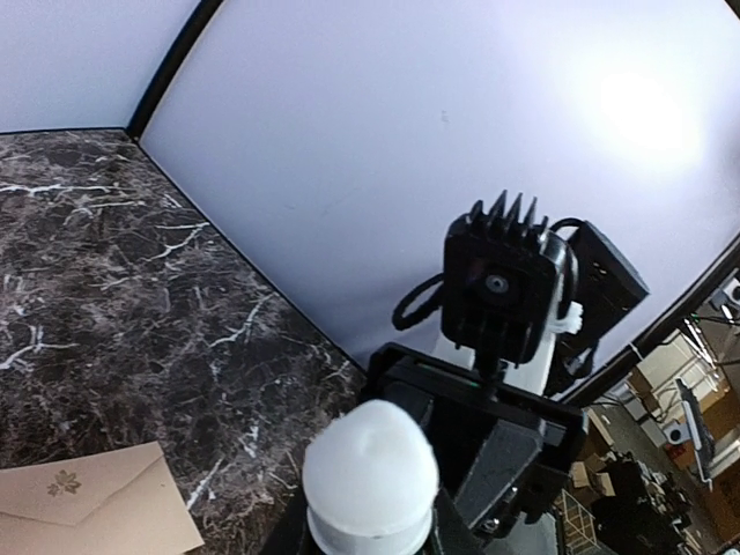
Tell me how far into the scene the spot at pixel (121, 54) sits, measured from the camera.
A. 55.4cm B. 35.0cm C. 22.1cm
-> A
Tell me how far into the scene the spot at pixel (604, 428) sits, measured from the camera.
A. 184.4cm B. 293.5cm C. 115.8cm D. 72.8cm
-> B
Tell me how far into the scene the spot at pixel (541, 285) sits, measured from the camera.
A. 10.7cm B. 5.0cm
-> A
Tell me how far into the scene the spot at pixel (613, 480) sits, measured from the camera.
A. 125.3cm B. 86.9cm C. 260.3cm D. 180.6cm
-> C
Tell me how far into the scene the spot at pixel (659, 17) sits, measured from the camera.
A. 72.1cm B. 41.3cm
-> B
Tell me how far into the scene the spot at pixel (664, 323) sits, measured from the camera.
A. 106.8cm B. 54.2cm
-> B
